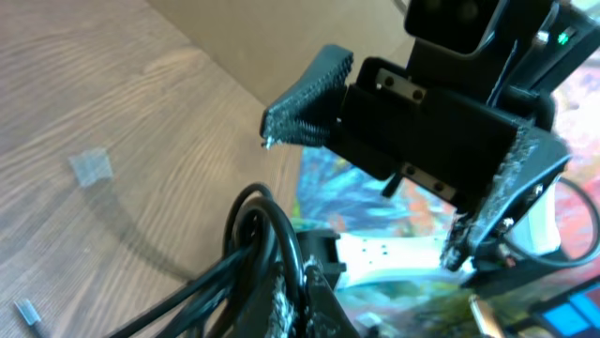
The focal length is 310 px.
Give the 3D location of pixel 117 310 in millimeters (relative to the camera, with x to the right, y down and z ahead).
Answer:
(-213, 163, 350)

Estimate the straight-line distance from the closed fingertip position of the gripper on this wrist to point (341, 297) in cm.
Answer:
150.5

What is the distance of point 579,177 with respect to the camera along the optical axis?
3.127 feet

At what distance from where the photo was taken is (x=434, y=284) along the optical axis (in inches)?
52.63

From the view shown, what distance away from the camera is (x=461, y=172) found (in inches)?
7.02

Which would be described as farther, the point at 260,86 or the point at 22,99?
the point at 260,86

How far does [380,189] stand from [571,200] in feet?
2.057

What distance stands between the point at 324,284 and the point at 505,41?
151 millimetres

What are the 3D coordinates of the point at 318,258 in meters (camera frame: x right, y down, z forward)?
(0.023, 0.116, 0.397)

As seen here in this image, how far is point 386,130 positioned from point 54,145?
0.438 metres

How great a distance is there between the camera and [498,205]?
119mm

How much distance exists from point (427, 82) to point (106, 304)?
1.310ft

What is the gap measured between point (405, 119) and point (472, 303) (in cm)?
141.2

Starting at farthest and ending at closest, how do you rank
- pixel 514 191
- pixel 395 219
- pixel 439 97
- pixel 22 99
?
pixel 395 219 → pixel 22 99 → pixel 439 97 → pixel 514 191

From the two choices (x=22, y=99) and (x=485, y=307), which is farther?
(x=485, y=307)

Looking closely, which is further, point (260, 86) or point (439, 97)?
point (260, 86)

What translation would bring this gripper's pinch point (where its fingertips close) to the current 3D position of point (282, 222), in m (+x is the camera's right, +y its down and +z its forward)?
(-0.005, -0.017, 0.002)

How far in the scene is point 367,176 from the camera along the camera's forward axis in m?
1.036

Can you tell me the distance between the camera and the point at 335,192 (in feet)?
3.587

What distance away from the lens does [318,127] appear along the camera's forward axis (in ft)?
0.626

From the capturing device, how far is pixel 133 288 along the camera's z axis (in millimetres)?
375

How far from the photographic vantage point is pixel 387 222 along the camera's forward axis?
44.90 inches

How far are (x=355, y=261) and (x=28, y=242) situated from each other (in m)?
0.379

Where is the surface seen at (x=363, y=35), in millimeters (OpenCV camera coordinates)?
(156, -336, 761)

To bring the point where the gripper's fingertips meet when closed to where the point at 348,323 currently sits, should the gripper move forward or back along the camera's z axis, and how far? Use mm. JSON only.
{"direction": "back", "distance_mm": 35}

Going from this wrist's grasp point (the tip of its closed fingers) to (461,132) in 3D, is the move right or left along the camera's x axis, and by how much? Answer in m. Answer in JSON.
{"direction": "right", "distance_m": 0.090}

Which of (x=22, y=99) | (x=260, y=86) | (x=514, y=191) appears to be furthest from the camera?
(x=260, y=86)
